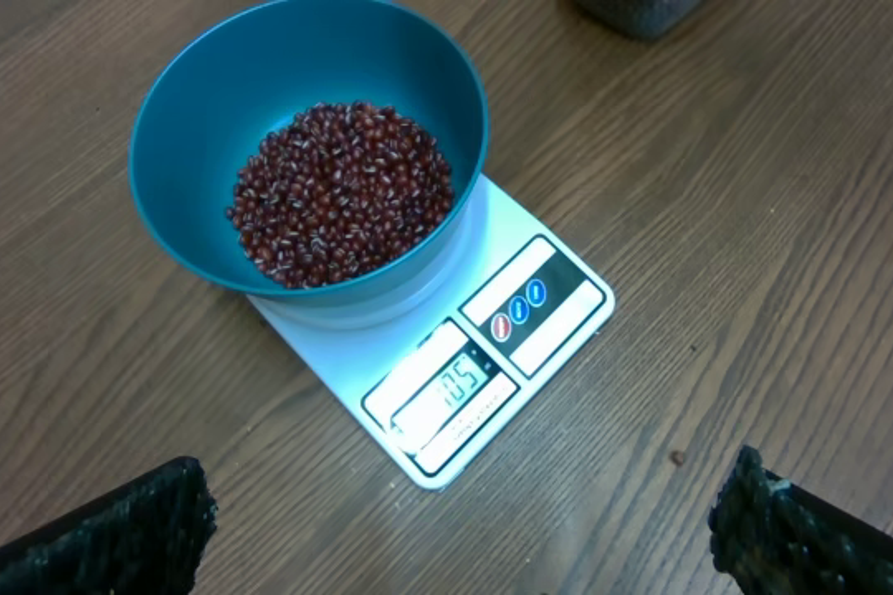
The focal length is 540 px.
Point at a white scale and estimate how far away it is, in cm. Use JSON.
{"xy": [435, 356], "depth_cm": 29.3}
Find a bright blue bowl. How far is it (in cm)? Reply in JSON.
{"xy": [300, 52], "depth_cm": 29.6}
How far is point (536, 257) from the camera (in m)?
0.312
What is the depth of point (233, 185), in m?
0.303
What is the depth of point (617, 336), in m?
0.313
